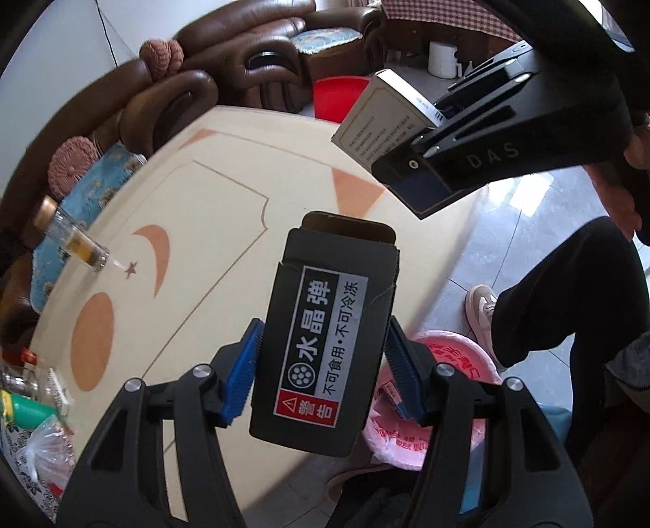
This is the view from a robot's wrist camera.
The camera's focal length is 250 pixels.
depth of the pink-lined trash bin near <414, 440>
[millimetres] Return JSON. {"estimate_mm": 409}
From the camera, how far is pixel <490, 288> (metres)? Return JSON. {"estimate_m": 0.624}
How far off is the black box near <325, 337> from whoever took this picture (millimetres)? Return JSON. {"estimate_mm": 101}
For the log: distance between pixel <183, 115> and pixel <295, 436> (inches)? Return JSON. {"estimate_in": 48.6}
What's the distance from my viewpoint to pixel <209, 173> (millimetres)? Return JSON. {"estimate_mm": 439}
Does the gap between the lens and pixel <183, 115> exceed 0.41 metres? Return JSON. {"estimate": true}
